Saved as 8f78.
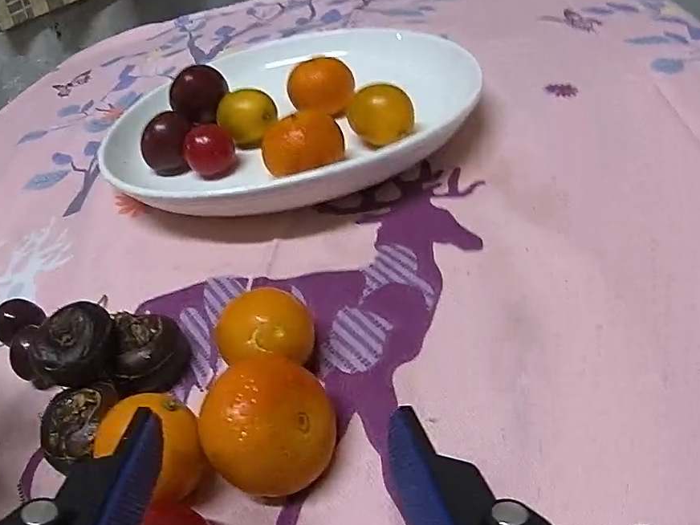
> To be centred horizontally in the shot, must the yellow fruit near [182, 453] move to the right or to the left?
Right
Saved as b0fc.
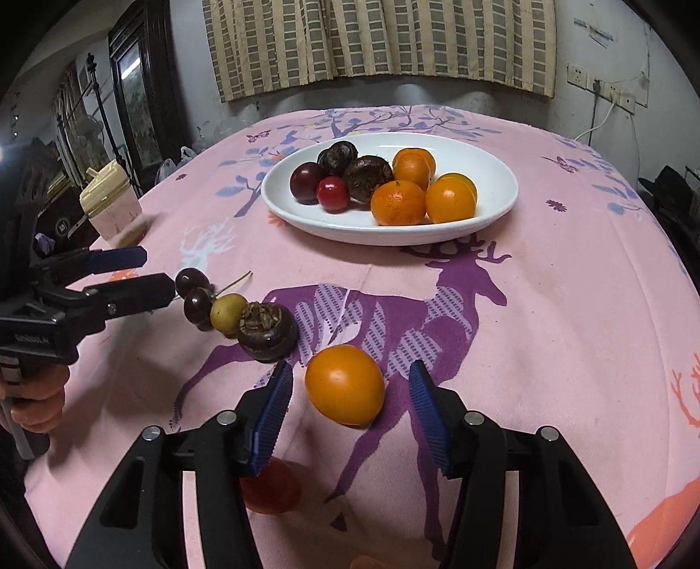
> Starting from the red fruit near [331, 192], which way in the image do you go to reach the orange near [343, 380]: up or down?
Down
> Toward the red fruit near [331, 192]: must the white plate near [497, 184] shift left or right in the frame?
Left
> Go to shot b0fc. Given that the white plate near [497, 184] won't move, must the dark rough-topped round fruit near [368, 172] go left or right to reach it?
Right
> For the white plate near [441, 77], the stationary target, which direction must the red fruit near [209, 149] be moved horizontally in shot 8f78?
Right
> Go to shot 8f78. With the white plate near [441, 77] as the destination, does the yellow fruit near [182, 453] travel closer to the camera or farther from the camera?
Farther
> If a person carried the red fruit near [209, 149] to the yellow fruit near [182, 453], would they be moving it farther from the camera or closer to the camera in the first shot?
Closer
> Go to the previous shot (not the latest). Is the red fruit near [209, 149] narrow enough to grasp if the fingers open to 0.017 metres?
No
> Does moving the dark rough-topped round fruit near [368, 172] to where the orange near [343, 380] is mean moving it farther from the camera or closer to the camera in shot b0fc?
Closer
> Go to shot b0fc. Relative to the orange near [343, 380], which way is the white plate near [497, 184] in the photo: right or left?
Right
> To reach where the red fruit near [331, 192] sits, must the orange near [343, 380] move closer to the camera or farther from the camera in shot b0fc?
Farther
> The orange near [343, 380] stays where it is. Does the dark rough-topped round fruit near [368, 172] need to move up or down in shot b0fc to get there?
Down
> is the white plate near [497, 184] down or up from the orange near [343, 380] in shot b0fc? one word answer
Up
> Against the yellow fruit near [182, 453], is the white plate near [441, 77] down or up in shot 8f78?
Up
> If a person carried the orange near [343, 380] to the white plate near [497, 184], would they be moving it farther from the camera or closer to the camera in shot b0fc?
Farther
